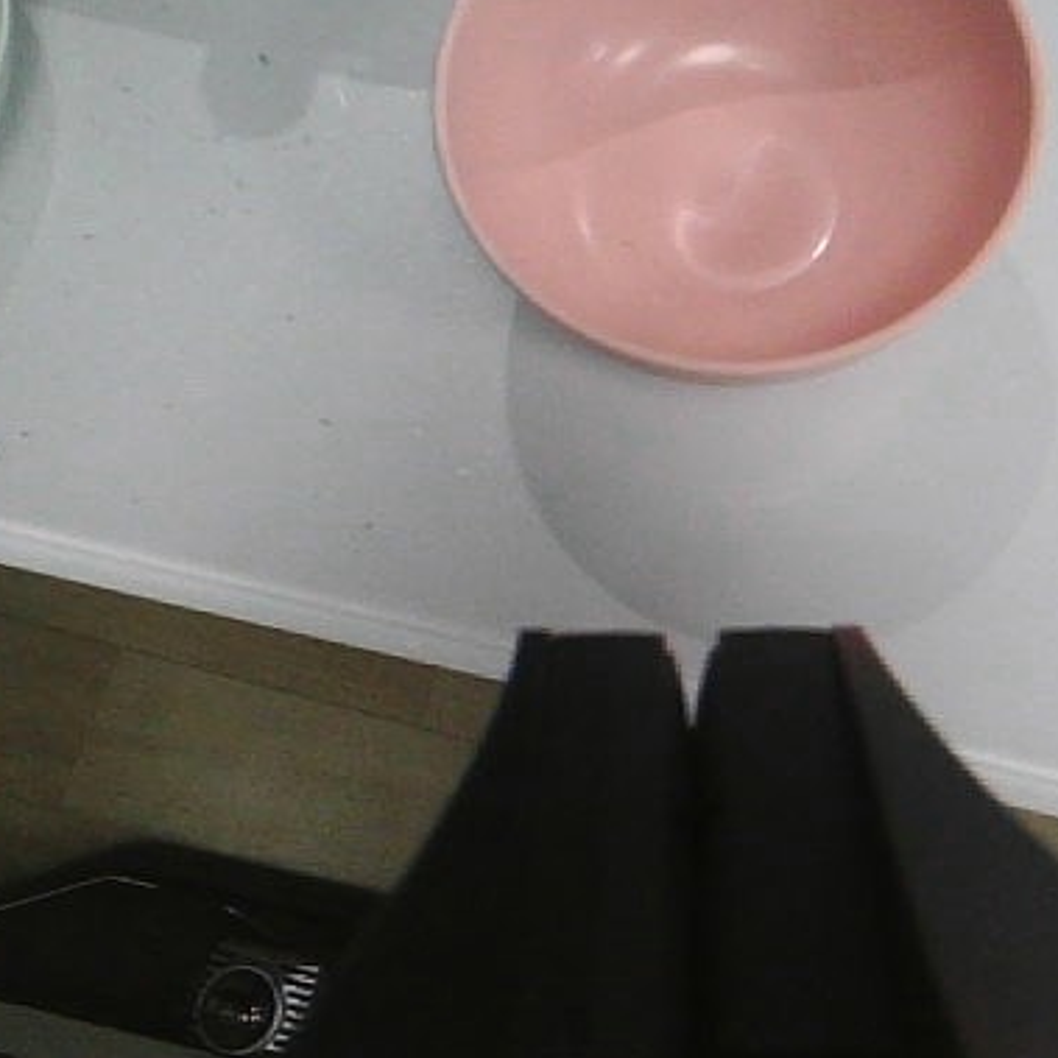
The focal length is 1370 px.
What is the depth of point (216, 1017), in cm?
91.7
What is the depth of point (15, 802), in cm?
106.9
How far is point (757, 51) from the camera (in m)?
0.36
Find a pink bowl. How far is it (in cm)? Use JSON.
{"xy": [735, 115], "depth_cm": 35.8}
